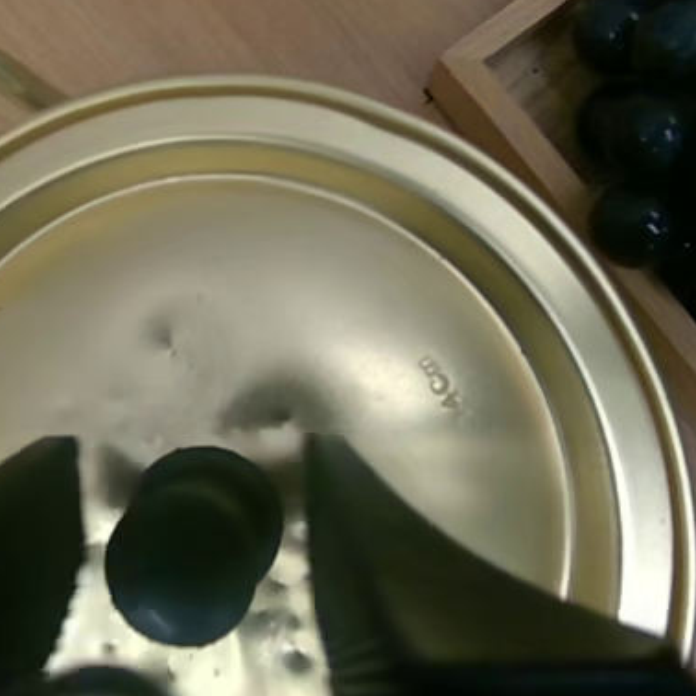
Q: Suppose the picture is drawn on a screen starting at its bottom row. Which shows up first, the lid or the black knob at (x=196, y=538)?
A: the black knob
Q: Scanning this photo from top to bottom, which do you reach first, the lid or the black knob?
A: the lid
